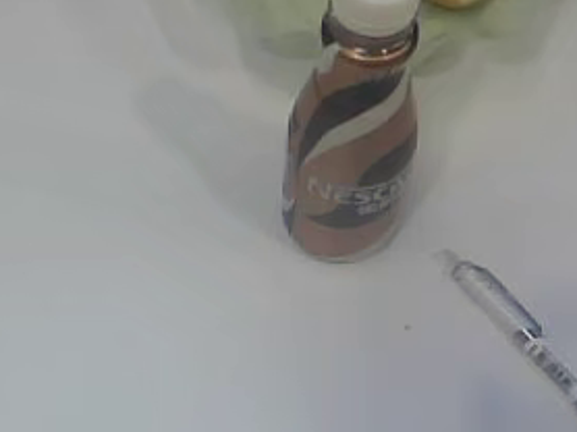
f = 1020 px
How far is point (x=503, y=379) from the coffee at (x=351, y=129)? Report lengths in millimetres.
140 mm.
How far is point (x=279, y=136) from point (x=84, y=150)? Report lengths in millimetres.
100 mm.
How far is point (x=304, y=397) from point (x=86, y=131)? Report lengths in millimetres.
184 mm.
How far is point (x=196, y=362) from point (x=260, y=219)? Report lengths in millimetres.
83 mm.
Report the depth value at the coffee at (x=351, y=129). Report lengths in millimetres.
412 mm.
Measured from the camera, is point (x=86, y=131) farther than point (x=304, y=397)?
Yes.
